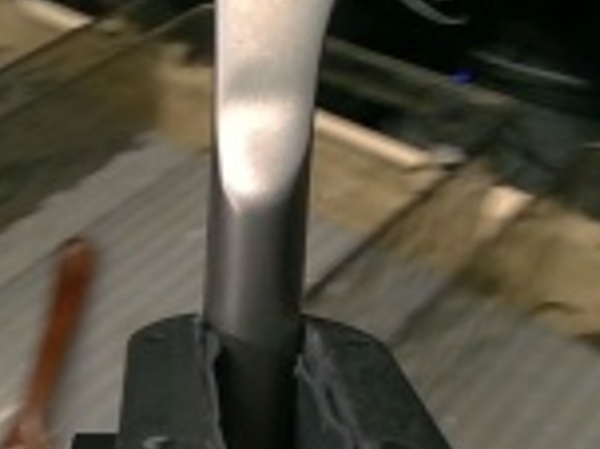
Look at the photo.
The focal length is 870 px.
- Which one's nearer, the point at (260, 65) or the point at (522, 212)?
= point at (260, 65)
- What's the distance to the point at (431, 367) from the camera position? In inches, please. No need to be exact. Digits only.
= 13
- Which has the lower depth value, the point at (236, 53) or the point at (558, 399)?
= point at (236, 53)
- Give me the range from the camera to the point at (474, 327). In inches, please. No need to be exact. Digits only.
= 14
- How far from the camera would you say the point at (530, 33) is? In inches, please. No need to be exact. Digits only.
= 69
